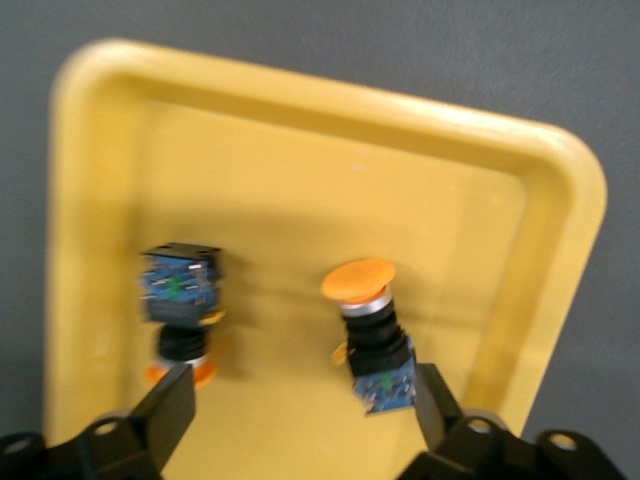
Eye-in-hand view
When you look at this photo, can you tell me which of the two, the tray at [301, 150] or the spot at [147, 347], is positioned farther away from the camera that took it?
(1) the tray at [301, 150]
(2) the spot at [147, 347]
2
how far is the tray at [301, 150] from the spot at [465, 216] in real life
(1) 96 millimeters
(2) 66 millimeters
1
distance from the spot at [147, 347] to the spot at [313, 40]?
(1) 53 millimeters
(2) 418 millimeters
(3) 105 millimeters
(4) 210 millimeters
4
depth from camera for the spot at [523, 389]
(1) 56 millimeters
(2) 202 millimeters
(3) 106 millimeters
2
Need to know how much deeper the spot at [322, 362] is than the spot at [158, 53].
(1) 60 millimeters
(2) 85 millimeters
1
